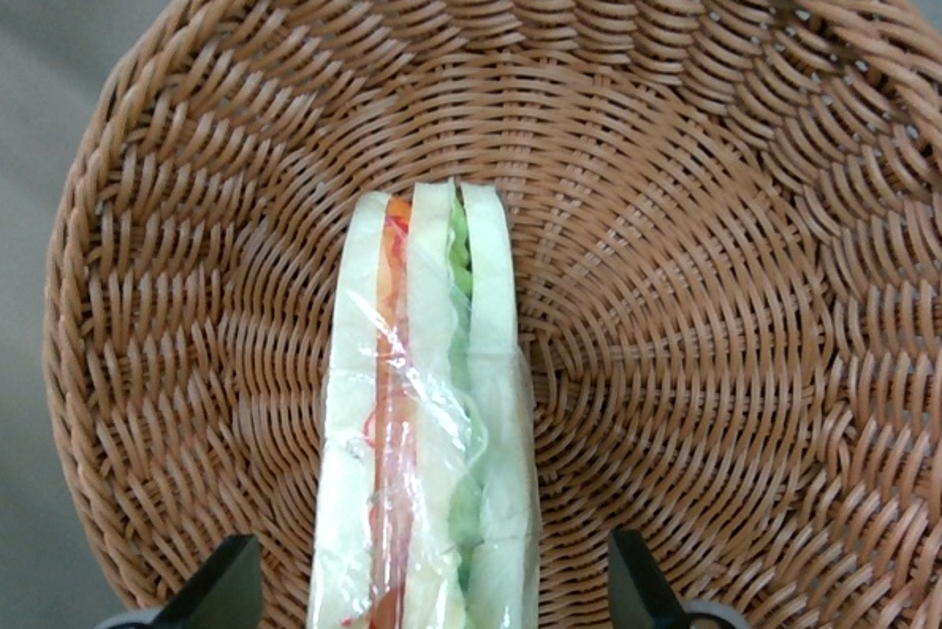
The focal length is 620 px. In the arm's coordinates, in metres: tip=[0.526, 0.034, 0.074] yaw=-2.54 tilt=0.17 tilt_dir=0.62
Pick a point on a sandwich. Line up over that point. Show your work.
Sandwich: pixel (421, 468)
Where the gripper would land: (429, 514)
Error right in the picture: about 0.002 m
Error up in the picture: about 0.020 m
Picture right, in the arm's axes = (cos(yaw), sin(yaw)) = (cos(-2.54), sin(-2.54)) = (-0.824, -0.566)
Picture up, in the arm's axes = (-sin(yaw), cos(yaw)) = (0.566, -0.824)
Move = error right * picture right + error up * picture up = 0.002 * (-0.824, -0.566) + 0.020 * (0.566, -0.824) = (0.010, -0.018) m
Target = tip + move = (0.526, 0.034) + (0.010, -0.018) = (0.536, 0.016) m
Length of the move = sqrt(0.010^2 + (-0.018)^2) = 0.021 m
Lined up before the move (within 0.02 m)? 0.021 >= 0.02, so no
